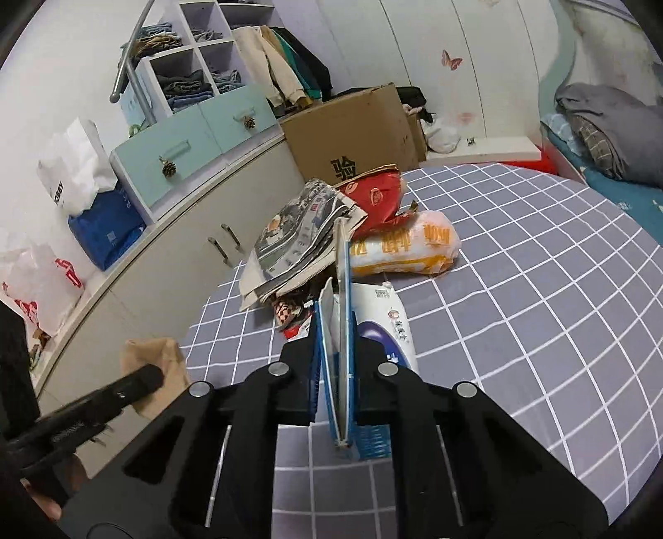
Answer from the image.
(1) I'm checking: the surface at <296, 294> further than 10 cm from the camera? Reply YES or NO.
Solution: YES
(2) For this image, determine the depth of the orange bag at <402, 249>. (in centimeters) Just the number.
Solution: 20
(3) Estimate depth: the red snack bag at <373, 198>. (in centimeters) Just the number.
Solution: 22
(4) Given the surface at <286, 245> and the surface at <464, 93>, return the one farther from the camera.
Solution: surface at <464, 93>
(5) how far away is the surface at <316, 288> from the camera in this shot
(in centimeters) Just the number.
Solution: 23
